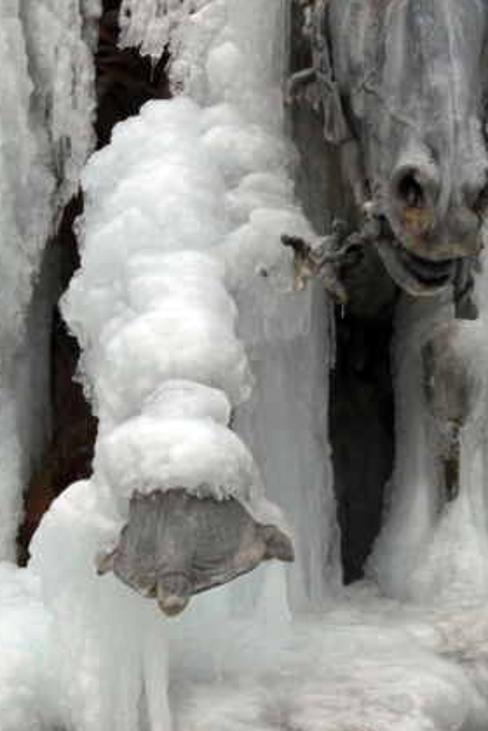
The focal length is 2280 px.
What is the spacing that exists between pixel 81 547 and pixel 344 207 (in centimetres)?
116

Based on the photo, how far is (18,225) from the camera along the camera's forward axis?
5.11m

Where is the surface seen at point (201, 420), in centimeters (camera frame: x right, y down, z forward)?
(-8, 10, 425)

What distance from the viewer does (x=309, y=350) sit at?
16.4ft

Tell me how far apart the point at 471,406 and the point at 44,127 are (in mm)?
1153

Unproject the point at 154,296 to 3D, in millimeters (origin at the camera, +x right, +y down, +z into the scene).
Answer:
(-180, -137, 4574)

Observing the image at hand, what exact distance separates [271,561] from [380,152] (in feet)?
2.74

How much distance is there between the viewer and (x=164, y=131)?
4.95 meters

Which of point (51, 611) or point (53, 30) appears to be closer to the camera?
point (51, 611)

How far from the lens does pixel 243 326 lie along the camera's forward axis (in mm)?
4830

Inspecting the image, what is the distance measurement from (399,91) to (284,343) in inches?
31.5

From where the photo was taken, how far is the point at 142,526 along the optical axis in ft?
13.6

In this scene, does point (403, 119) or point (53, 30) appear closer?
point (403, 119)

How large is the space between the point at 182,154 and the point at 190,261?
33 cm

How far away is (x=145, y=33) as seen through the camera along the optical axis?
17.2 feet

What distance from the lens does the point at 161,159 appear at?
16.0 feet

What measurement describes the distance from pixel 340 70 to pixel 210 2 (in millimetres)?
665

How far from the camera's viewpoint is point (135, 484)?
4152mm

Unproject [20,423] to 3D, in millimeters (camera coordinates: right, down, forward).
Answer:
(-508, 132, 5171)

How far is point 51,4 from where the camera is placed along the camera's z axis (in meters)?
5.19
